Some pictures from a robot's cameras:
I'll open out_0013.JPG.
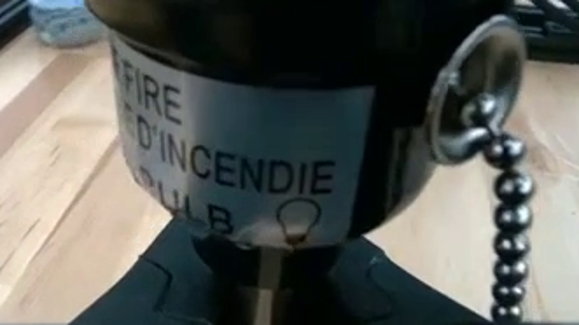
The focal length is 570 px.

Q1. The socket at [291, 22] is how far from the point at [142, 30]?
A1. 1.5 centimetres

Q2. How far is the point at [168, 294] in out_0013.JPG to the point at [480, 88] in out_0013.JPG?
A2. 4.0 centimetres

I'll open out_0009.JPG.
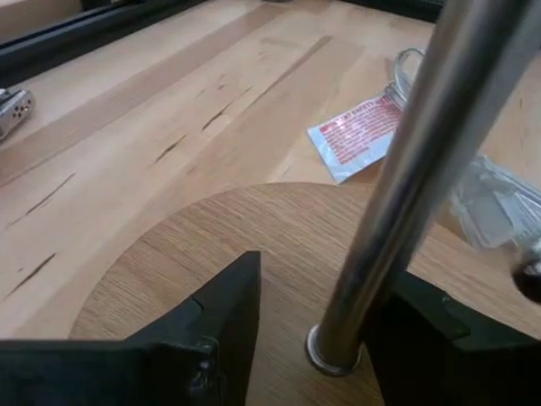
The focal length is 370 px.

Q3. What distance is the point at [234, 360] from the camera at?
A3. 7.1 centimetres

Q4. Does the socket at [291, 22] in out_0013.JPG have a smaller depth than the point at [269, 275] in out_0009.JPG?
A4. yep

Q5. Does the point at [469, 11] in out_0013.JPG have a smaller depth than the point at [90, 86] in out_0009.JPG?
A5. yep

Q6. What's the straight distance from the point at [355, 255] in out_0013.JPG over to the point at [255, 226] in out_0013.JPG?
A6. 2.0 centimetres

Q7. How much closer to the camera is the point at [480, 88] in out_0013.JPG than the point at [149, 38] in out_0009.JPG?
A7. 26.2 centimetres

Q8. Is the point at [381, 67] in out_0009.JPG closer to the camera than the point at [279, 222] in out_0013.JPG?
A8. nope

